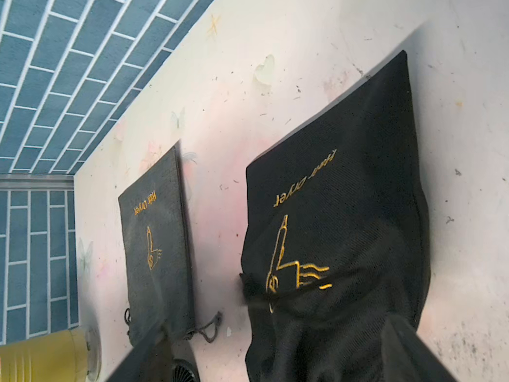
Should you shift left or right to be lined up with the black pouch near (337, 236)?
Right
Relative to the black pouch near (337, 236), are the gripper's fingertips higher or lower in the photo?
Lower
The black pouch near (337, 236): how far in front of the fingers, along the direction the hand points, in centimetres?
11.0 cm
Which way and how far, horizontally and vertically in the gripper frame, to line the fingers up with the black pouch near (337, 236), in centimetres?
Right: 4.5 cm and down: 6.4 cm
